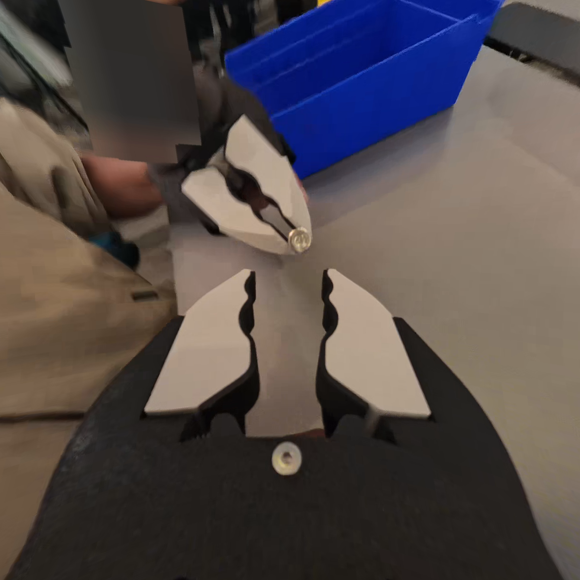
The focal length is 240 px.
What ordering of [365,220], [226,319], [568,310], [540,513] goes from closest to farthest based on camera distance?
[226,319] → [540,513] → [568,310] → [365,220]

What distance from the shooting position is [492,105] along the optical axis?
331mm

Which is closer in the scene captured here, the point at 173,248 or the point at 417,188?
the point at 417,188

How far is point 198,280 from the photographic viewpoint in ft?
1.059

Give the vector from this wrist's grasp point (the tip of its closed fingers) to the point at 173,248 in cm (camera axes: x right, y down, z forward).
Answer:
(-17.1, -5.2, 21.5)

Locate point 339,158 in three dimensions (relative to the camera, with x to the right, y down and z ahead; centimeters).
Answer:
(7.1, -18.9, 35.0)

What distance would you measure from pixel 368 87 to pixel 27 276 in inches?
16.37

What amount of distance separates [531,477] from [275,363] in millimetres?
208

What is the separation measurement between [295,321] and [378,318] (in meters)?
0.176

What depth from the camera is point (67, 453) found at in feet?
0.176

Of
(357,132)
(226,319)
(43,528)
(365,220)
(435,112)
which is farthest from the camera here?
(435,112)

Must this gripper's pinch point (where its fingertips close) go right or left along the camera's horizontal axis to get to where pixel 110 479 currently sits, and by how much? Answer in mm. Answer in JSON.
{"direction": "left", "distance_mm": 36}

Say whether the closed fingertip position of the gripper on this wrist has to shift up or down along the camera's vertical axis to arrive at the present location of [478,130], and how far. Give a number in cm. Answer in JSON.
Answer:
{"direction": "up", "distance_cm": 19.8}

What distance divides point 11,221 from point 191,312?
1.020ft

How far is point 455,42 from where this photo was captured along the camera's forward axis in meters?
0.272

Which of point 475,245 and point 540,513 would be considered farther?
point 475,245

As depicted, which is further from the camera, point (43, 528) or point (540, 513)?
point (540, 513)

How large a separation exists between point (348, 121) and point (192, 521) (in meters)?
0.374

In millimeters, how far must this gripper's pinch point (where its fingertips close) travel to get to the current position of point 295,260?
158

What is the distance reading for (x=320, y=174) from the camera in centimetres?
35.4

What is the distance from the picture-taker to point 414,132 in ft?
1.133

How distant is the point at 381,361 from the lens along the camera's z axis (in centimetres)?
7.5

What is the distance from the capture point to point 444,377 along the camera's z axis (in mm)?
70

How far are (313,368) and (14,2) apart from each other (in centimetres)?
27.1

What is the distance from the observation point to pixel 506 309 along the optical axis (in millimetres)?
220

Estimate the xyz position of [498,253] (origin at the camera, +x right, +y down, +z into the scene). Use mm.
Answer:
(209, -36, 244)

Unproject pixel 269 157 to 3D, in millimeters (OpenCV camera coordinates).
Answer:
(-13, -87, 161)
